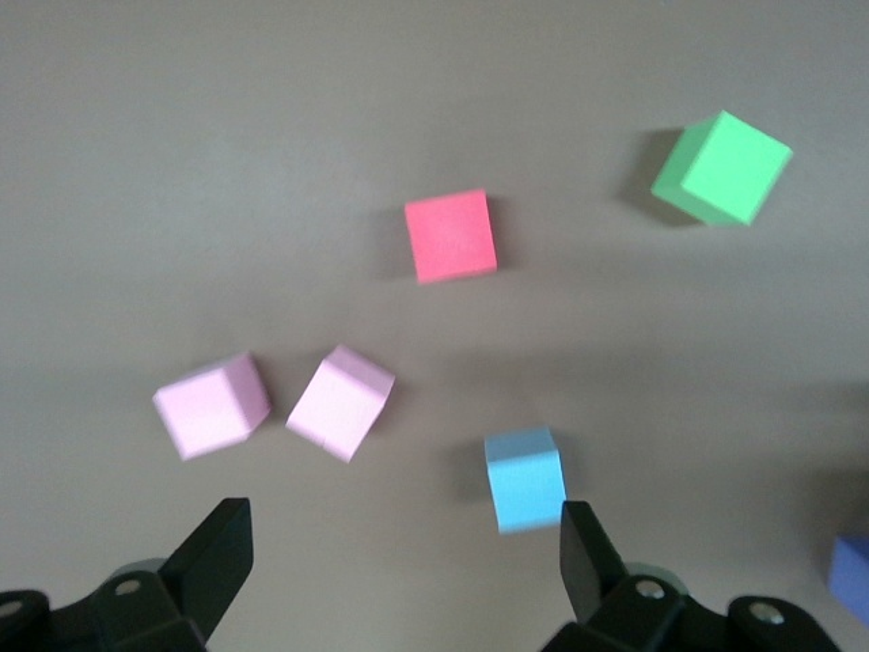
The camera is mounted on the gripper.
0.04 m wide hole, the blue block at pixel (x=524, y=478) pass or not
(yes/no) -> no
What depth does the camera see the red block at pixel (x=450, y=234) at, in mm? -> 401 mm
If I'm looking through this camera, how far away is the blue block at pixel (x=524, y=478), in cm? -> 43.8 cm
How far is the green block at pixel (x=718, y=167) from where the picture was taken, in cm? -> 38.5 cm
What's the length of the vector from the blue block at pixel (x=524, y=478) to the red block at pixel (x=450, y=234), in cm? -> 21.0 cm
